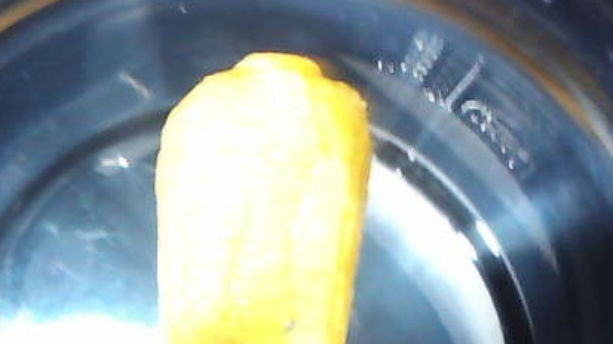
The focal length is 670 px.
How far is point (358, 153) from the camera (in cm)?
10.8
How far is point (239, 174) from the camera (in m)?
0.107
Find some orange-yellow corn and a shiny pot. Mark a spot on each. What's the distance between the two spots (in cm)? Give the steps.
Orange-yellow corn: pixel (263, 252), depth: about 10.6 cm
Shiny pot: pixel (536, 340), depth: about 16.3 cm
Offset across the image: about 7.1 cm
Depth offset = 16.3 - 10.6 = 5.7 cm
Distance = sqrt(offset across the image^2 + depth offset^2) = sqrt(7.1^2 + 5.7^2) = 9.1 cm
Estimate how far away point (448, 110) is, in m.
0.153
